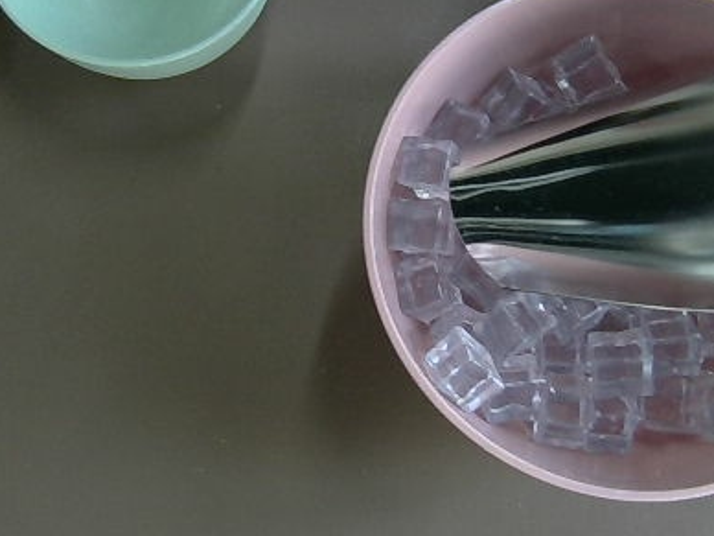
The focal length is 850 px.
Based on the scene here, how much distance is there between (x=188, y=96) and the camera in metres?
0.424

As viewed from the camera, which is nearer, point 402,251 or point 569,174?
point 569,174

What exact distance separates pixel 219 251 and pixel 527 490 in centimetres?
18.2

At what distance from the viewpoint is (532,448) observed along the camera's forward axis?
0.324 metres

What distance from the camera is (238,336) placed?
1.316ft

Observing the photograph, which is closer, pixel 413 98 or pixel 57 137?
pixel 413 98

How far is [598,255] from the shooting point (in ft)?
1.033

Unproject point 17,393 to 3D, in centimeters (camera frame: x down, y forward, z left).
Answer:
(5.8, 39.7, 15.8)

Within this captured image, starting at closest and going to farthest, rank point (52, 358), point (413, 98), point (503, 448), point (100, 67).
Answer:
point (503, 448), point (413, 98), point (100, 67), point (52, 358)

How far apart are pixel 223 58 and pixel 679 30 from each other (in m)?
0.213

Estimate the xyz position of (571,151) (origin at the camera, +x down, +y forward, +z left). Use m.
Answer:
(-0.043, 0.319, -0.080)

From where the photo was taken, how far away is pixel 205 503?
0.386 meters

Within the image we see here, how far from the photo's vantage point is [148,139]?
1.379 ft

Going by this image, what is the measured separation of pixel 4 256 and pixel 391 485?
0.212m

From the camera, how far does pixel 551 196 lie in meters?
0.317

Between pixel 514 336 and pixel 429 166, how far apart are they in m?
0.076

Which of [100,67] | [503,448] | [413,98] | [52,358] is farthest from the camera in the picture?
[52,358]

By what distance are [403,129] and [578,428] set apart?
0.137 m

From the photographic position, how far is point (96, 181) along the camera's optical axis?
416 millimetres

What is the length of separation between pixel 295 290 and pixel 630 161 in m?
0.169

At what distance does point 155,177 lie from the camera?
416mm

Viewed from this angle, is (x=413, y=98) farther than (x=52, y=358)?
No

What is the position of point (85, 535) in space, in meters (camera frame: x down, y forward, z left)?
(0.121, 0.384, 0.123)
